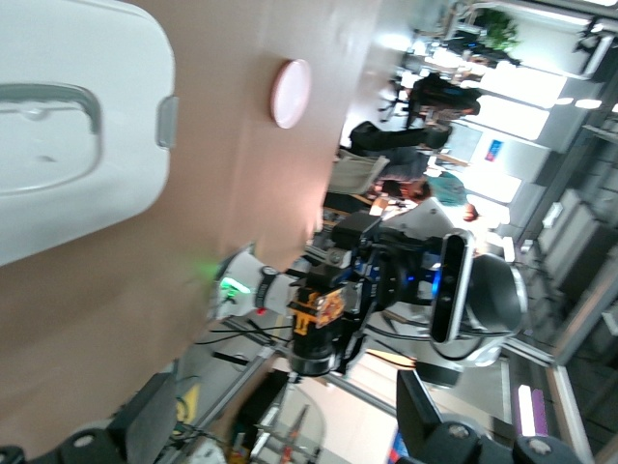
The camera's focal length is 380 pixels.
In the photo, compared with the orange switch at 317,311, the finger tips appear lower.
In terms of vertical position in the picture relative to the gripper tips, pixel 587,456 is further down.
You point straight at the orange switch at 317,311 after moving 13mm to the right and 6mm up.
